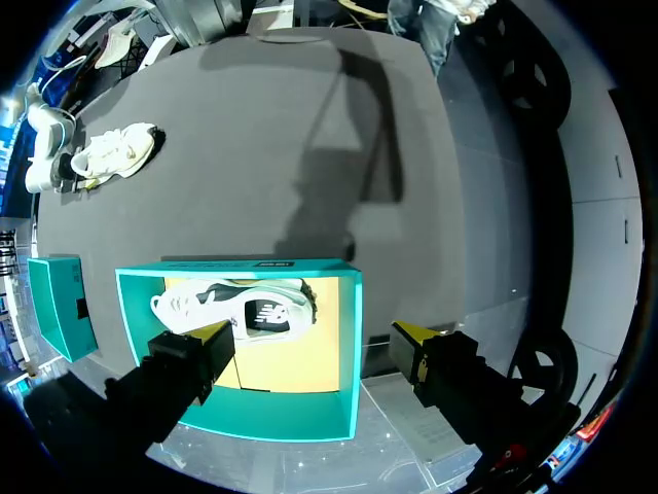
Measured from the camera, the farther of pixel (413, 351) and pixel (330, 179) is pixel (330, 179).
The range from the camera to pixel (198, 124) is 35.9 cm.
Out of pixel (372, 329) and pixel (506, 215), closest to the camera is pixel (372, 329).
The actual distance between pixel (413, 351) and pixel (317, 308) is close to 31.6 cm.
